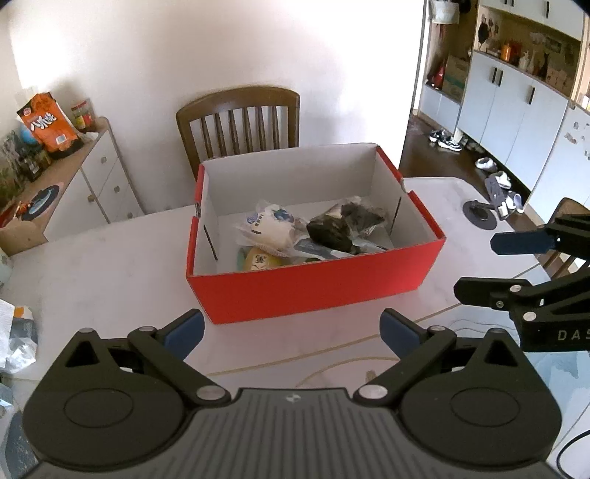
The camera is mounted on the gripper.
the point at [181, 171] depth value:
108 cm.
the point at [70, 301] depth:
35 cm.
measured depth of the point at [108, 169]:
82 cm.
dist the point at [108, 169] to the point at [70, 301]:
67 cm.
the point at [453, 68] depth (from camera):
184 cm.
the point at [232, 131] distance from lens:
100 cm.
